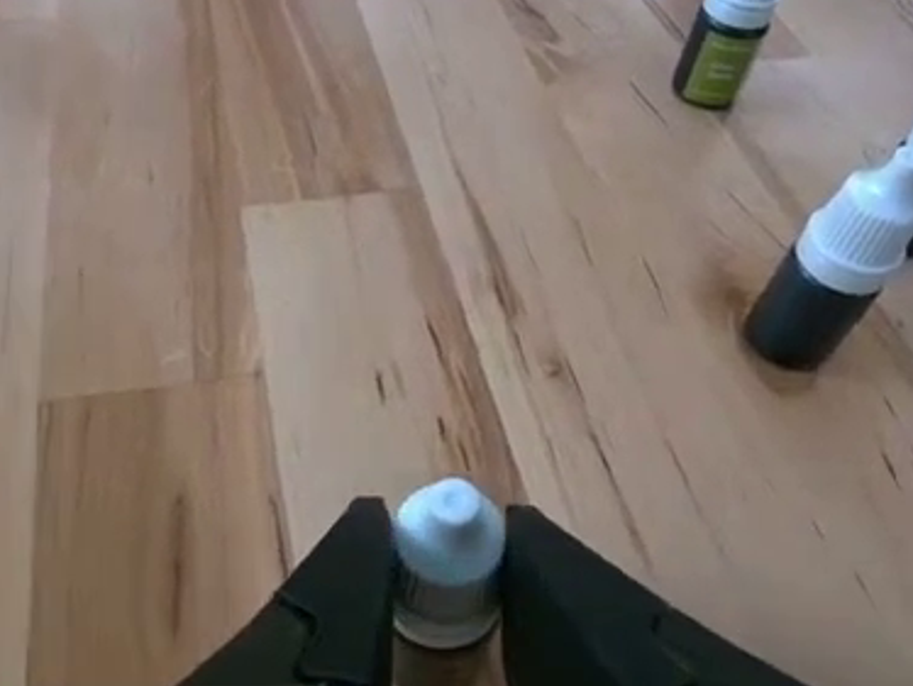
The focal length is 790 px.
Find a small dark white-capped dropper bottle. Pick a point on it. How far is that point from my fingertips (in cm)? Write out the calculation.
Where the fingertips would meet: at (467, 547), depth ≈ 11.0 cm
Small dark white-capped dropper bottle: at (840, 264), depth ≈ 14.5 cm
Forward = object depth - fingertip depth = 14.5 - 11.0 = 3.5 cm
Right of the fingertips ≈ 7.2 cm
Down from the fingertips ≈ -4.6 cm
Total distance = sqrt(forward^2 + right^2 + down^2) = sqrt(3.5^2 + 7.2^2 + (-4.6)^2) = 9.2 cm
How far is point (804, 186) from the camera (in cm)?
20.3
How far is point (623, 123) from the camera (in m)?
0.213
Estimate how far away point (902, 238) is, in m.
0.139
